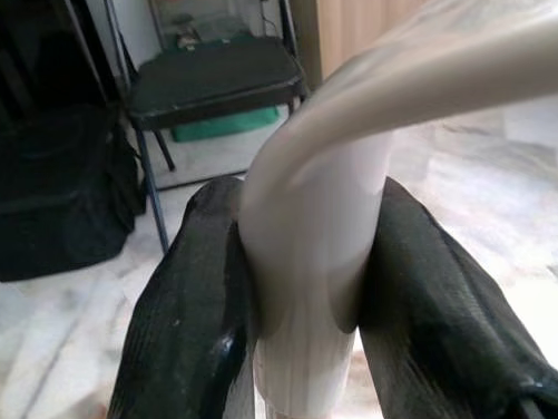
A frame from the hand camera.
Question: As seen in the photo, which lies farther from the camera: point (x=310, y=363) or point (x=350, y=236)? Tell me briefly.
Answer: I think point (x=310, y=363).

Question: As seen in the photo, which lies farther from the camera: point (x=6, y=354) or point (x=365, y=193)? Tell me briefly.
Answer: I think point (x=6, y=354).

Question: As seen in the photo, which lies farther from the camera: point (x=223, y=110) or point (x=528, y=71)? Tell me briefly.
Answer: I think point (x=223, y=110).

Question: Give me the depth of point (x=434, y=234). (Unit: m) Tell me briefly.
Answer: Point (x=434, y=234) sits about 0.072 meters away.

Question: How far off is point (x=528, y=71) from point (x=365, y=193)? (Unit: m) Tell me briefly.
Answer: Roughly 0.024 meters in a straight line.

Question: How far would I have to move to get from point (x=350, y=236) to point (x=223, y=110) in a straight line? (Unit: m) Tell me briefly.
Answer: Close to 0.849 meters.

